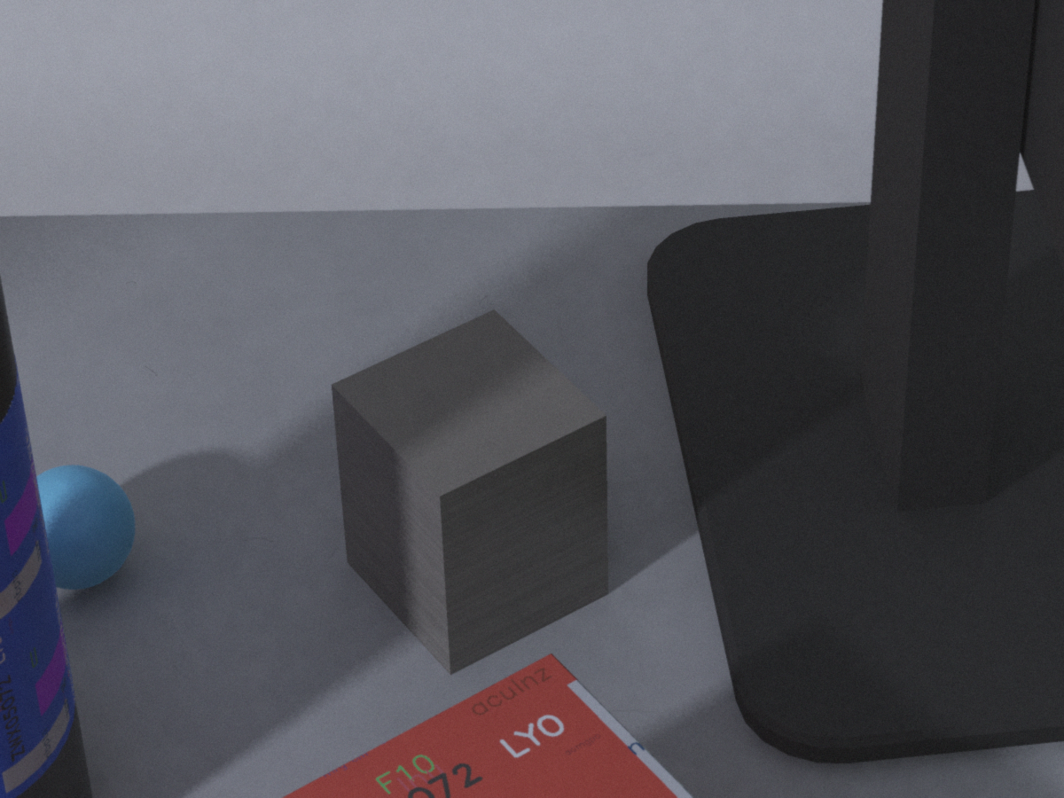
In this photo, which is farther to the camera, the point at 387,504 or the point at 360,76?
the point at 360,76

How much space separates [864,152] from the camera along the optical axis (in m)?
2.548

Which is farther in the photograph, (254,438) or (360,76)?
(360,76)

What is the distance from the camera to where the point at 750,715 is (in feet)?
2.758

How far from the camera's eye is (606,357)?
0.958 meters

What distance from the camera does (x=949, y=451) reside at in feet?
2.881

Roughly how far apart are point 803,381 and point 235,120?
1.712m

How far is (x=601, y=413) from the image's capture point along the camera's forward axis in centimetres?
84.0

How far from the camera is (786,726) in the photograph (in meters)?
0.833

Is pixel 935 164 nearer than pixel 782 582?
Yes

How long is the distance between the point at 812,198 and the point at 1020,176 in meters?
0.166

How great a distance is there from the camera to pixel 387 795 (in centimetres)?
74.9

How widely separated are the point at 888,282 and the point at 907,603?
87 millimetres

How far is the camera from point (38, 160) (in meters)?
2.566

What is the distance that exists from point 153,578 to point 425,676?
0.283ft

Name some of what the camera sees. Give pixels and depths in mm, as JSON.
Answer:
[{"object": "block", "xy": [473, 489], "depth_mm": 825}]

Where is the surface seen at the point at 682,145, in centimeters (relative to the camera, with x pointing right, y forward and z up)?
(12.0, 256.0, 20.3)

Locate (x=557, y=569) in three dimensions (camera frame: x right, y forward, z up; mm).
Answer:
(7, 865, -46)
